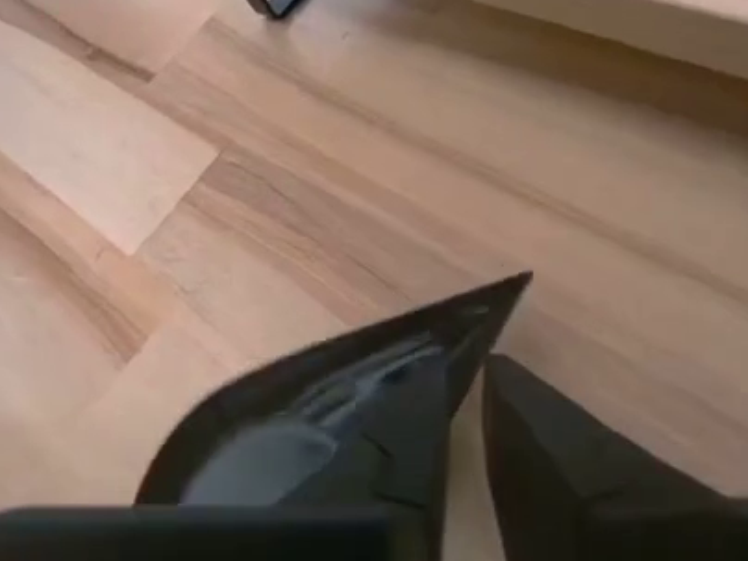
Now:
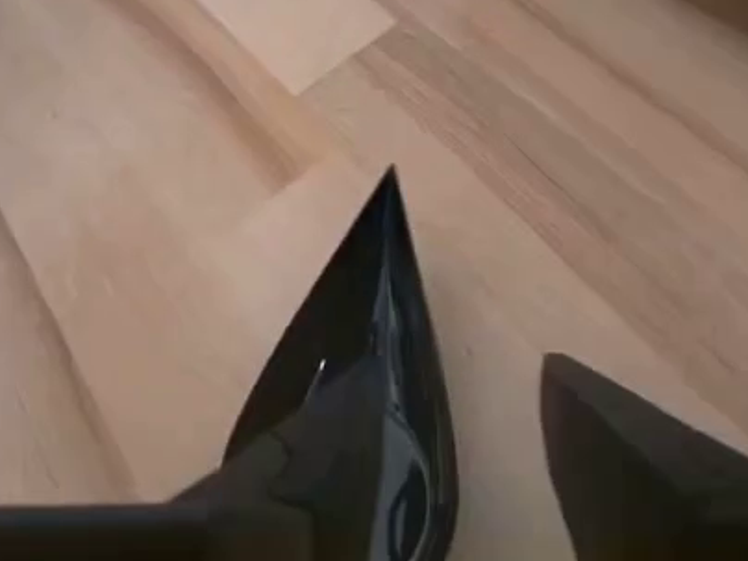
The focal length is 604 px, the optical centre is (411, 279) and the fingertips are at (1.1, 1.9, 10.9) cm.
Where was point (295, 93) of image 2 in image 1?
[130, 252]
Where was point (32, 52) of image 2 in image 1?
out of view
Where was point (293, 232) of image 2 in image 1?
[143, 408]
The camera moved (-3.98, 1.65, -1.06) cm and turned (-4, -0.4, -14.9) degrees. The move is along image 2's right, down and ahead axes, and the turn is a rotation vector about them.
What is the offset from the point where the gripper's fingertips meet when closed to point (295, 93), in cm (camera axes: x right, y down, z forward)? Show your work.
In image 1: (130, 252)
Lens distortion: small
With the camera's turn undone = (130, 252) rotated by (4, 0.4, 14.9) degrees = (154, 139)
Parallax in x = 154 - 295 = -141 px
Pixels from centre = 154 - 411 = -257 px
Depth = (focal length * move right - pixels from centre * move ahead) / parallax = (604 * (-3.98) - (-257) * (-1.06)) / (-141) = (-2403.92 - 272.42) / (-141) = -2676.34 / (-141) = 19.0 cm
Right of the camera = (x - centre x) * depth / focal length = (295 - 411) * 19.0 / 604 = -3.6 cm
Down from the camera = (y - centre y) * depth / focal length = (93 - 279) * 19.0 / 604 = -5.9 cm
From the fingertips = (right, down, depth) - fingertips = (-3.6, -5.9, 19.0) - (1.1, 1.9, 10.9) = (-4.7, -7.8, 8.1) cm
Between the fingers? no
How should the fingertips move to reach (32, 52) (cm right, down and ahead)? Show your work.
In image 1: out of view, so can't triangulate
Depth by eye ≈ 22.0 cm
Right of the camera ≈ -14.0 cm
Down from the camera ≈ -8.4 cm
From the fingertips = (right, down, depth) - fingertips = (-14.0, -8.4, 22.0) - (1.1, 1.9, 10.9) = (-15.1, -10.3, 11.1) cm
Between the fingers? no
